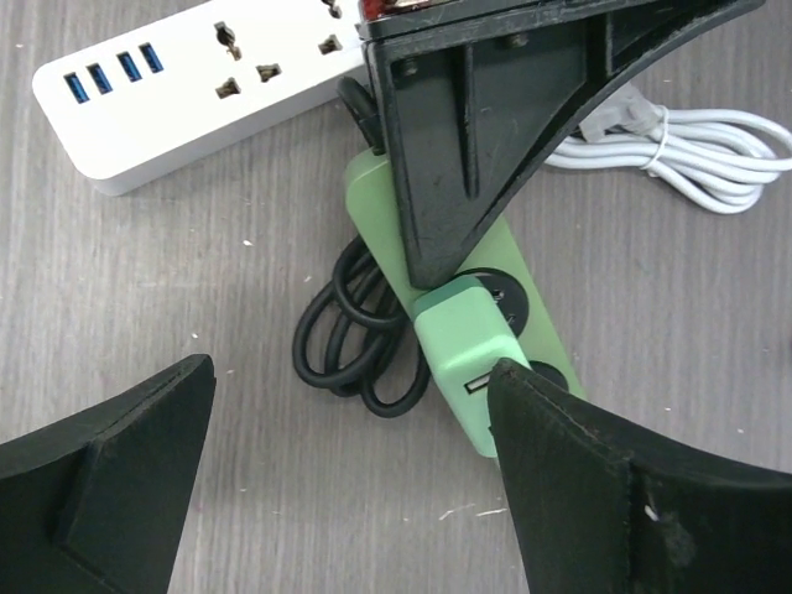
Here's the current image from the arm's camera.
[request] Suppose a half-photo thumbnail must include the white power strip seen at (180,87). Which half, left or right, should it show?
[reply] left
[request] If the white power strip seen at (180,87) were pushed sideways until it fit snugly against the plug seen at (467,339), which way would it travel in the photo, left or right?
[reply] right
